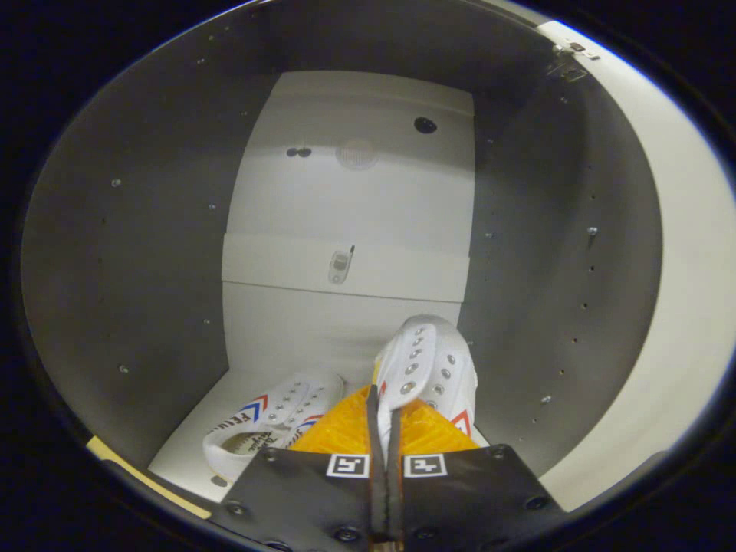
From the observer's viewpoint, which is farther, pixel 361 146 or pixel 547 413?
pixel 361 146

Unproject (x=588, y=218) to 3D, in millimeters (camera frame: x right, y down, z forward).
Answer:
(157, -51, 124)

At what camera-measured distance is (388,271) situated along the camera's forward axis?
1.049 ft

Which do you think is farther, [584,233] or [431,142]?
[431,142]

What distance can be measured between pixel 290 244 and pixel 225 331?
0.174 meters

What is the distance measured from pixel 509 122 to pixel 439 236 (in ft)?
0.682

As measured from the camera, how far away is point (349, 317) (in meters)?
0.323

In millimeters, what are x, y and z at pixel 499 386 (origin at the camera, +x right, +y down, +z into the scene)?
(134, 131, 209)

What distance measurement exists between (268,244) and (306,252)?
5.2 cm

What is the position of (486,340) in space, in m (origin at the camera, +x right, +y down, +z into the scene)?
(0.134, 0.083, 0.256)

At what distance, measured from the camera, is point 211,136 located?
195 mm

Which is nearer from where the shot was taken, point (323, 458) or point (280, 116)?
point (323, 458)

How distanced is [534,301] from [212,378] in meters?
0.388

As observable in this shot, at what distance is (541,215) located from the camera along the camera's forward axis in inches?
7.13

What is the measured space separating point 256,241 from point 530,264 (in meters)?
0.315

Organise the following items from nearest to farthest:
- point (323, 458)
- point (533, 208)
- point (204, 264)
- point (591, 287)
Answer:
1. point (323, 458)
2. point (591, 287)
3. point (533, 208)
4. point (204, 264)

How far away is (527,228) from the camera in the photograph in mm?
204

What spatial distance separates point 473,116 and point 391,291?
367mm

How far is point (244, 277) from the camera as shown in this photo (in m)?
0.306

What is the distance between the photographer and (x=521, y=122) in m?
0.192

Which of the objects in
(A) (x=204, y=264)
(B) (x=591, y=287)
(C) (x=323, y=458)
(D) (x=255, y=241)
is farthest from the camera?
(D) (x=255, y=241)

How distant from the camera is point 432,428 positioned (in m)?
0.088

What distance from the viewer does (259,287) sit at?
0.309 m
